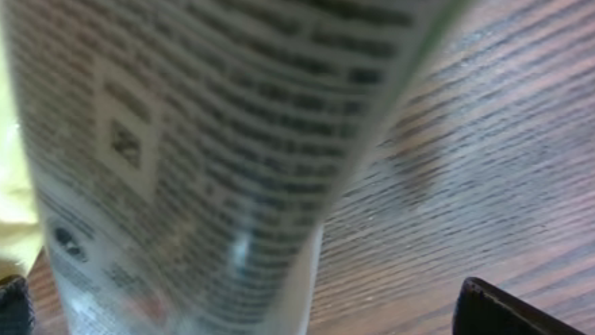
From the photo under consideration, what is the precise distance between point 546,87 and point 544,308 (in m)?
0.09

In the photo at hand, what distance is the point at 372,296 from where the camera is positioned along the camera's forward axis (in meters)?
0.14

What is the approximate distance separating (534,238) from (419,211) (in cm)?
3.5

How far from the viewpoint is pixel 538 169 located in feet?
0.36

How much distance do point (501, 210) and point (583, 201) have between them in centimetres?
2.0

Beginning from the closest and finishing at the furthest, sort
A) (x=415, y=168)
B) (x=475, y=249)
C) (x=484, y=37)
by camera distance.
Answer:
(x=484, y=37), (x=415, y=168), (x=475, y=249)

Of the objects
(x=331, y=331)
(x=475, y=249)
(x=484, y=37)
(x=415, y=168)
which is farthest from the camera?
(x=331, y=331)

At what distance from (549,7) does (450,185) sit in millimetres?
45

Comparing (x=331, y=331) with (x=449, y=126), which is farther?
(x=331, y=331)

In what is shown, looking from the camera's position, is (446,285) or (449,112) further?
(446,285)

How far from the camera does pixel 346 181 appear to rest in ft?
0.36

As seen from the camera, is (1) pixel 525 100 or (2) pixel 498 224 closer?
(1) pixel 525 100

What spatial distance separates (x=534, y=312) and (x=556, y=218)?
0.163 ft

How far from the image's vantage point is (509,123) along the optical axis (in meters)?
0.10

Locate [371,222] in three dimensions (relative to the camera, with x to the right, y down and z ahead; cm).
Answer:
(1.9, 1.4, 12.0)

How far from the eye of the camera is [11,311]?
0.08 meters

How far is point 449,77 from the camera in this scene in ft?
0.30

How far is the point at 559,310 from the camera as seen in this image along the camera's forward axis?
0.15 meters

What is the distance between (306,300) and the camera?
140 millimetres

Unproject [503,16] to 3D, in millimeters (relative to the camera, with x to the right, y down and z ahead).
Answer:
(37, -28, 84)

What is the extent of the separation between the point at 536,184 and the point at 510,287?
4.4cm

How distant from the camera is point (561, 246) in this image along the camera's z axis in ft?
0.43

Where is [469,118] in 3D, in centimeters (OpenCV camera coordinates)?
(3.7, -1.1, 9.9)
